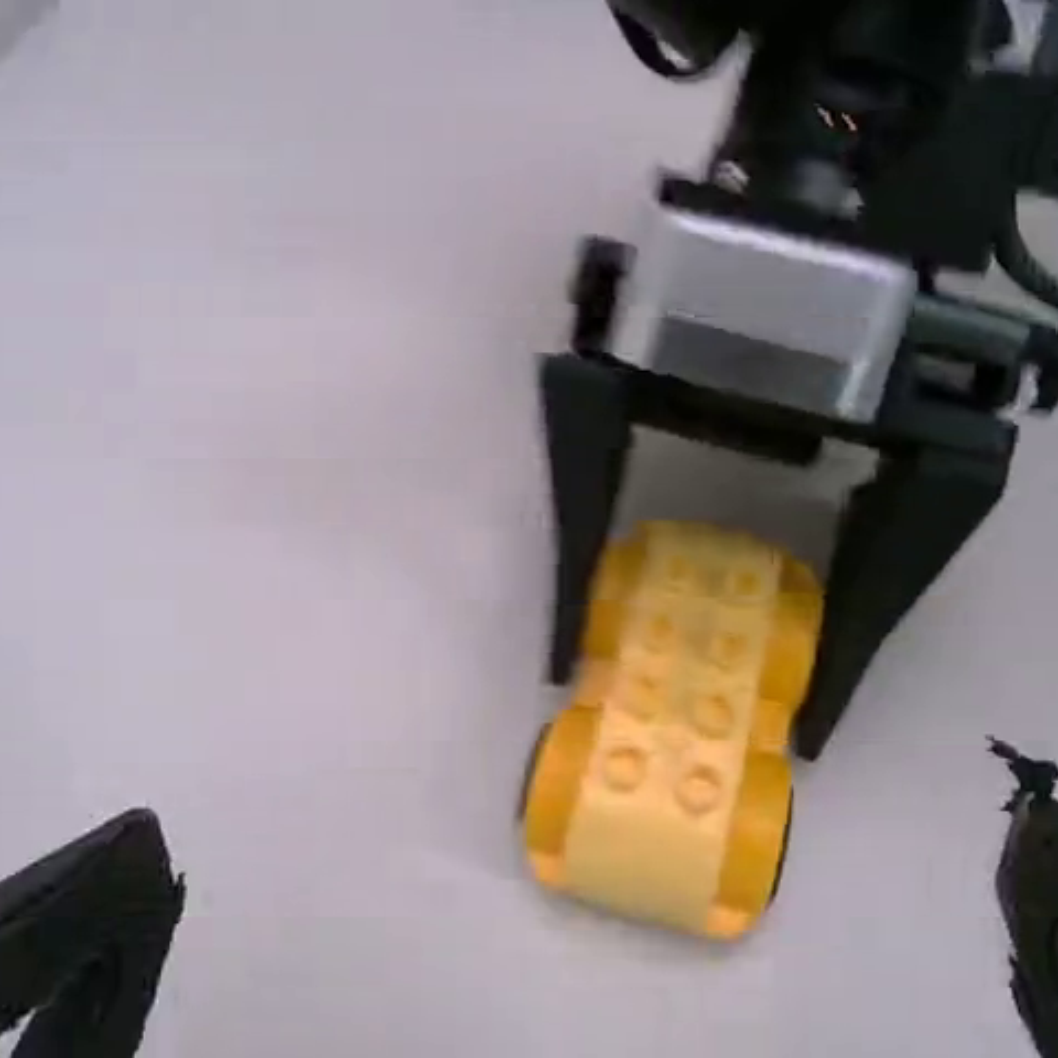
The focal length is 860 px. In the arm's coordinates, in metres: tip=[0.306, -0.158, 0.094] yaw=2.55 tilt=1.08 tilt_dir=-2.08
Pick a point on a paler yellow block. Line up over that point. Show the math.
Paler yellow block: at (657, 805)
Spot straight below the gripper: (671, 1004)
Offset right in the image: about 0.001 m
Offset up in the image: about 0.036 m
Image right, in the arm's axes = (cos(yaw), sin(yaw)) = (cos(2.55), sin(2.55)) = (-0.830, 0.558)
Image up, in the arm's axes = (-sin(yaw), cos(yaw)) = (-0.558, -0.830)
Move = offset right * image right + offset up * image up = 0.001 * (-0.830, 0.558) + 0.036 * (-0.558, -0.830) = (-0.021, -0.029) m
Target = tip + move = (0.306, -0.158) + (-0.021, -0.029) = (0.285, -0.187) m
Distance to move = sqrt((-0.021)^2 + (-0.029)^2) = 0.036 m
Lined up to begin with (within 0.02 m)? 0.036 >= 0.02, so no
